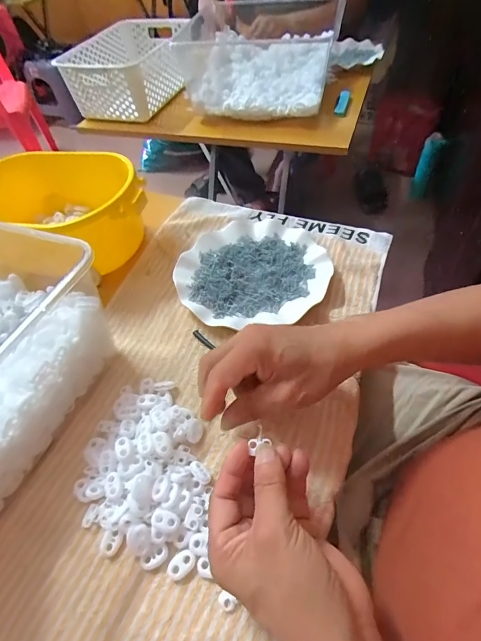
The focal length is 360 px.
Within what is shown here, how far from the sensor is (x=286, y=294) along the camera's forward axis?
43.1cm

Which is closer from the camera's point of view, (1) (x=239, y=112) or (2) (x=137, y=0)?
(1) (x=239, y=112)

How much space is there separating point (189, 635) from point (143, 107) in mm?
863

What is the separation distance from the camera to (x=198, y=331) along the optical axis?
0.420m

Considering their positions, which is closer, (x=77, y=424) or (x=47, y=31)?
(x=77, y=424)

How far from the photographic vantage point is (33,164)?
51.2 centimetres

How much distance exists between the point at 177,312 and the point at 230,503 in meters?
0.246

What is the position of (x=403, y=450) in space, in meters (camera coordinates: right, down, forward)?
(0.165, 0.131, 0.370)

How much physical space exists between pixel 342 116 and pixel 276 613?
0.837 m

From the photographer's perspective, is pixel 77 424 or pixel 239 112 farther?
pixel 239 112

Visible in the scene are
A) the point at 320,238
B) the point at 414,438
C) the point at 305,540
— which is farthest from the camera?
the point at 320,238

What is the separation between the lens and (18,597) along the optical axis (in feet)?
0.929

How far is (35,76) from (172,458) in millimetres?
2365

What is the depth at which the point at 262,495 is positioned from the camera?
238 millimetres

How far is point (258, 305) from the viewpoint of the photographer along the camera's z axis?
1.404ft

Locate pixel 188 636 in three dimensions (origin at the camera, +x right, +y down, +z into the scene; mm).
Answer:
(-37, 223, 258)

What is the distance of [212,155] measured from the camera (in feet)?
3.551

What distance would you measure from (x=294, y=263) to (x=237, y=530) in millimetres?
307

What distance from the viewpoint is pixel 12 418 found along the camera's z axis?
0.941 ft

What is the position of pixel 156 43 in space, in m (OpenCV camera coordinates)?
(-0.210, -0.691, 0.909)

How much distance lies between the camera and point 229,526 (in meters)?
0.248

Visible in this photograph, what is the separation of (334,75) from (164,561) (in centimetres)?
90.7

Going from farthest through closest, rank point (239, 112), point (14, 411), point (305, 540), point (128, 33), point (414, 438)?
point (128, 33) > point (239, 112) > point (414, 438) > point (14, 411) > point (305, 540)
